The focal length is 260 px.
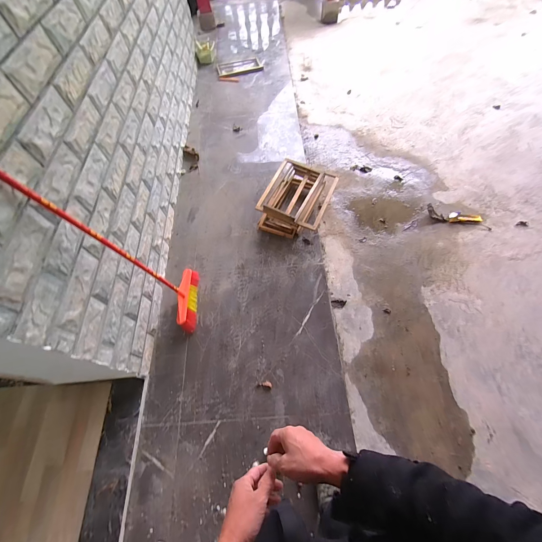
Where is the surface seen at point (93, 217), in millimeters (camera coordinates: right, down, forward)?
(-709, -214, 1053)

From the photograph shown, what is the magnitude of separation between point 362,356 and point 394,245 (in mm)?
748

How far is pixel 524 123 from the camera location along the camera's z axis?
6.541ft

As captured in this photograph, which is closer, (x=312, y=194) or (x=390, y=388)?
(x=390, y=388)

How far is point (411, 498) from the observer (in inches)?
12.71

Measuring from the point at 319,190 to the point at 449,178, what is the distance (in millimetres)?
937

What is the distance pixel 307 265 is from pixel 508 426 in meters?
1.227

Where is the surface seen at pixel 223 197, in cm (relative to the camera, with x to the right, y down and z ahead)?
(-34.7, -53.2, 191.3)

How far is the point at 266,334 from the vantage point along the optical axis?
1.415m

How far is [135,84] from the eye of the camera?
4.883 feet

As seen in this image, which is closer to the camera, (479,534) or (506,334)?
(479,534)

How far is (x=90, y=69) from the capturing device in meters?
1.119

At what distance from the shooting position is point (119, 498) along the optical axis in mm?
1125

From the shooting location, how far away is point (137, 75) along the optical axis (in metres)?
1.520

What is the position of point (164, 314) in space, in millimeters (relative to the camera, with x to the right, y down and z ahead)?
(-608, 250, 1504)

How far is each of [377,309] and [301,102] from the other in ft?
6.771

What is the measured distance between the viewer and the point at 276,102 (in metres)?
2.464

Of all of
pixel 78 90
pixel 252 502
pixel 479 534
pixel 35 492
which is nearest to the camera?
pixel 479 534

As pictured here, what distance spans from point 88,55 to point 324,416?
1890mm

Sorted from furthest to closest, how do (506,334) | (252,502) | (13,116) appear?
(506,334) → (13,116) → (252,502)

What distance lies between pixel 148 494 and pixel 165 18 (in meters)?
3.102

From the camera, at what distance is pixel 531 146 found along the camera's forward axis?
6.258 feet

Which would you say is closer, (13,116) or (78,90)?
(13,116)
